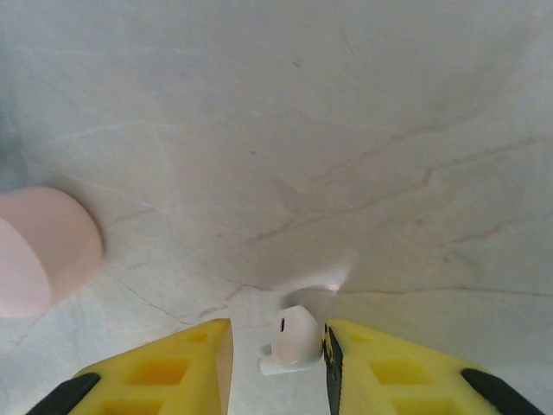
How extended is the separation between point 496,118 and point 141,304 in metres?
0.124

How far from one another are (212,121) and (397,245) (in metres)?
0.054

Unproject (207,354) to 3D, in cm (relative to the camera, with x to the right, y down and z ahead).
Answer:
(-1.3, 3.0, 6.9)

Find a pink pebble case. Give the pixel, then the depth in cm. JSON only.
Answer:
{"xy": [39, 251], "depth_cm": 9.7}

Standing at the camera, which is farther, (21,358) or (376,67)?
(21,358)

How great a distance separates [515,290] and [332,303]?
0.042 metres

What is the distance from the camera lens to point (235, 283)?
0.342 ft

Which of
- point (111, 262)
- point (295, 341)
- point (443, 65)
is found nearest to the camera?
point (443, 65)

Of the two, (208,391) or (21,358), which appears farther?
(21,358)

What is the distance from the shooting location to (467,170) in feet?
0.219

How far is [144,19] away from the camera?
0.260 feet

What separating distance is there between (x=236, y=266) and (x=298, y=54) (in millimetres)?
61

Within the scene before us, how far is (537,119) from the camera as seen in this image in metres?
0.059

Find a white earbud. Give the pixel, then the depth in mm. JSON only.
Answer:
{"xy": [295, 337], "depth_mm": 96}

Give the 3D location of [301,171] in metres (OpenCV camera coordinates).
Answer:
(0.007, -0.009, 0.080)

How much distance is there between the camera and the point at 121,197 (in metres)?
0.108

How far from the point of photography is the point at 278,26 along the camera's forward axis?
6.9cm

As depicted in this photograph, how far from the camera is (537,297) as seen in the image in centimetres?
7.2

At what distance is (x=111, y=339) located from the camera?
148 millimetres
